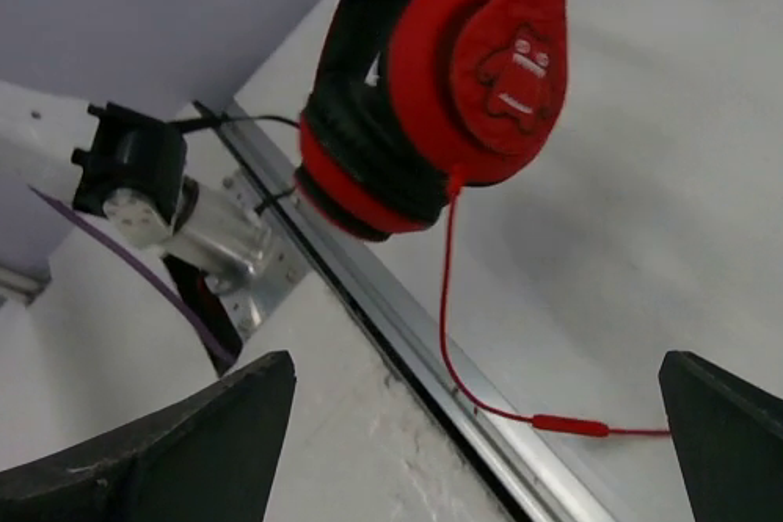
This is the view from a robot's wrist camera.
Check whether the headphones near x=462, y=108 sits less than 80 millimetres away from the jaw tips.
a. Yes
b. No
b
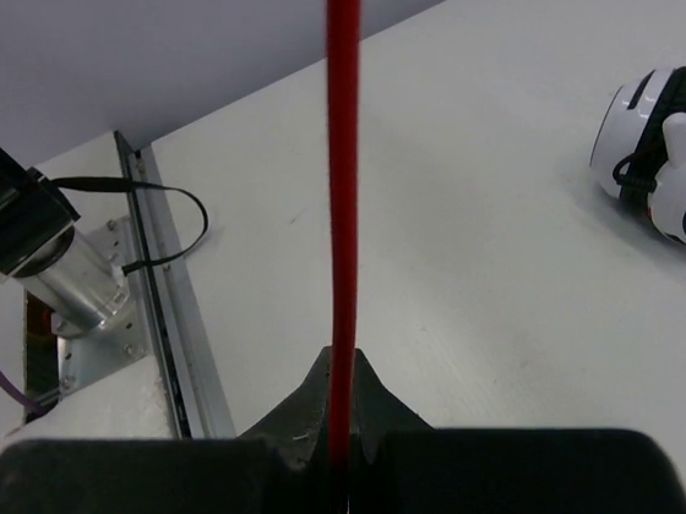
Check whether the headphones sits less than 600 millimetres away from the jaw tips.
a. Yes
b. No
a
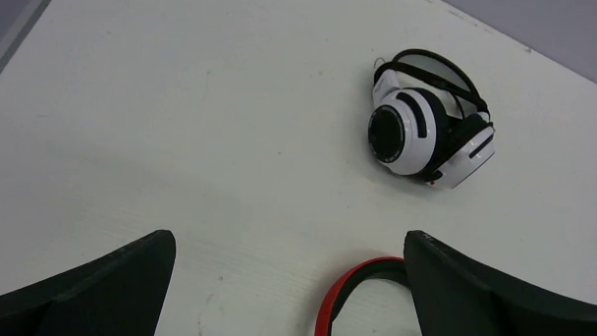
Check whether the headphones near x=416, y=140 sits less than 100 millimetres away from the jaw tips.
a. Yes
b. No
b
